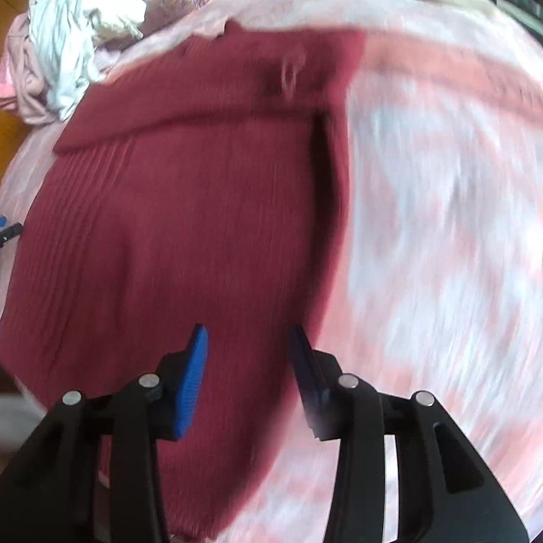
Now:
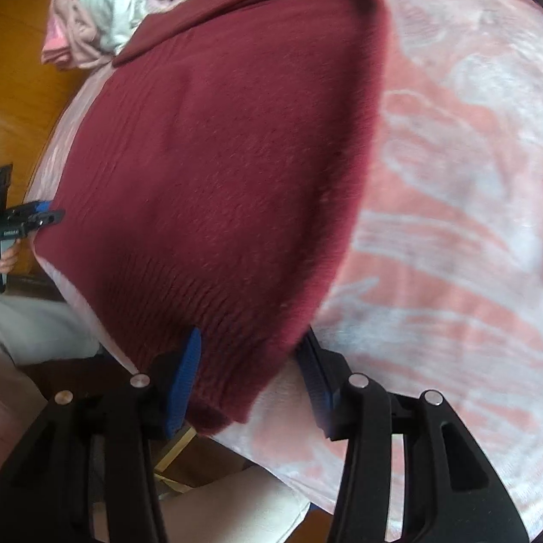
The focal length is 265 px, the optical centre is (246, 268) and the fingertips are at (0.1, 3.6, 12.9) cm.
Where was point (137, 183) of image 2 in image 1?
[94, 348]
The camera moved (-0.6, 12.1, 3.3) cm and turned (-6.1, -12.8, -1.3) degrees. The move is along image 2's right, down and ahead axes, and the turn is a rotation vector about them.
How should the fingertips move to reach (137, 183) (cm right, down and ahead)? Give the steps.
Same point in image 1: (94, 348)
Lens distortion: too large to triangulate
Depth by eye ≈ 20.2 cm
Right of the camera ≈ -9.3 cm
Down from the camera ≈ -7.2 cm
From the fingertips = (right, down, depth) − fingertips = (-9.3, -7.2, 20.2) − (0.1, 3.6, 12.9) = (-9.4, -10.8, 7.3) cm
Would closing now pinch that exact spot? no
